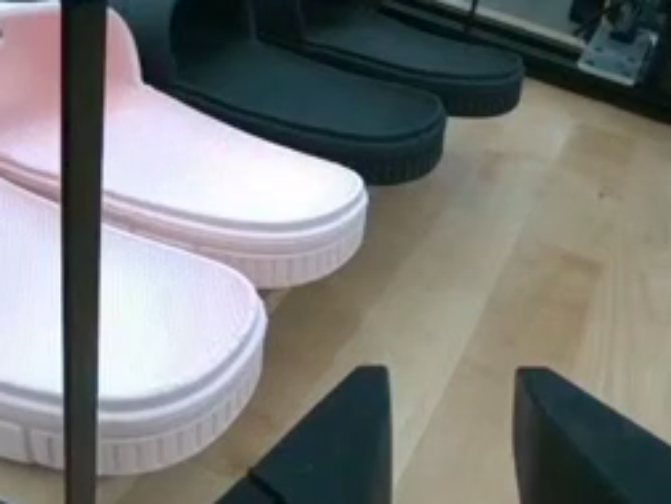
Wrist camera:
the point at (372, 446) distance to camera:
8.2 cm
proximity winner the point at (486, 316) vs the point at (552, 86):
The point at (486, 316)
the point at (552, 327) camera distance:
41.1 cm
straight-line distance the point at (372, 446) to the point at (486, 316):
33.3 cm
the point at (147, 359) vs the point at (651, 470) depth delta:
14.9 cm
